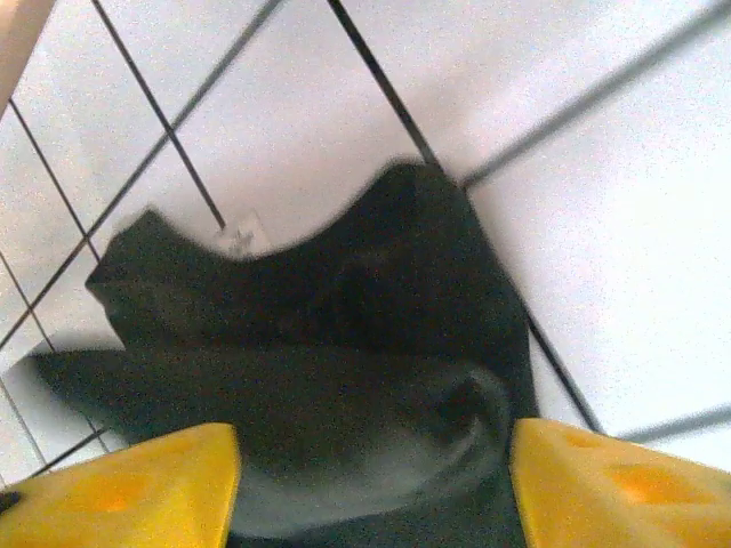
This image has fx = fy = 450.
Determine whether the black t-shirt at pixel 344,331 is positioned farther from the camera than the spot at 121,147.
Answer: No
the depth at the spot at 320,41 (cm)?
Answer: In this image, the depth of the spot at 320,41 is roughly 16.7 centimeters.
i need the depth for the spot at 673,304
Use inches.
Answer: The spot at 673,304 has a depth from the camera of 5.2 inches.
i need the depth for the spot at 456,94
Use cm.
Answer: The camera sees the spot at 456,94 at a depth of 14.9 centimeters.
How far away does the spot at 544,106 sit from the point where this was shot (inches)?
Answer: The distance between the lens and the spot at 544,106 is 5.4 inches.
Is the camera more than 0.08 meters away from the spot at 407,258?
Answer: Yes
